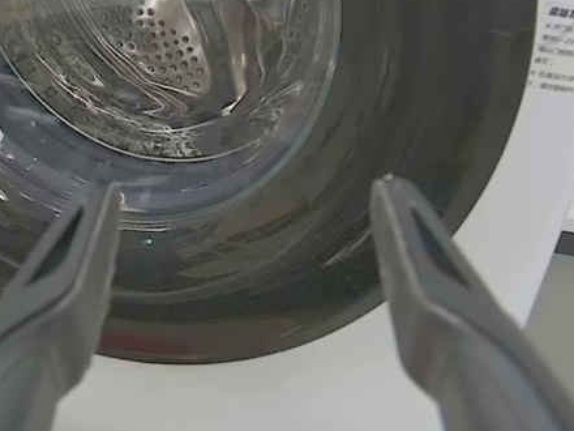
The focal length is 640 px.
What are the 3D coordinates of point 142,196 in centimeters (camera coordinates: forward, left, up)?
(46.4, 10.5, 1.4)

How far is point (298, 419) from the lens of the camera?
1.788ft

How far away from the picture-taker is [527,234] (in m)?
0.421

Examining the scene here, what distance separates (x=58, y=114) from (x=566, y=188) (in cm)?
35.5

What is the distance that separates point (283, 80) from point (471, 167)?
132 mm

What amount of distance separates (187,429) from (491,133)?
1.250 ft

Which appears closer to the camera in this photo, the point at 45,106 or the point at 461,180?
the point at 461,180

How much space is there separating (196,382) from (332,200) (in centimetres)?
22.9

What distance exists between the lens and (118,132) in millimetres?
477

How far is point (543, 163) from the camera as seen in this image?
0.395 m

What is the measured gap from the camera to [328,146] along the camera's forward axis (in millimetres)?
394

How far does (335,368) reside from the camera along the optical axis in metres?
0.509

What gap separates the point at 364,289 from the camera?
41.0cm

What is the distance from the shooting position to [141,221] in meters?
0.457

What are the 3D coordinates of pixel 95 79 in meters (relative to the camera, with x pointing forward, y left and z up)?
(0.464, 0.142, 0.101)

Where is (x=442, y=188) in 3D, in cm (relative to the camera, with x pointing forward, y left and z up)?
(36.8, -8.6, 1.6)

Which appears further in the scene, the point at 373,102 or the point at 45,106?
the point at 45,106

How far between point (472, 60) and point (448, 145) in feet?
0.158

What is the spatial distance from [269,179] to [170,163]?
0.287 ft

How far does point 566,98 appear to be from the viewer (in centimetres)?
37.4
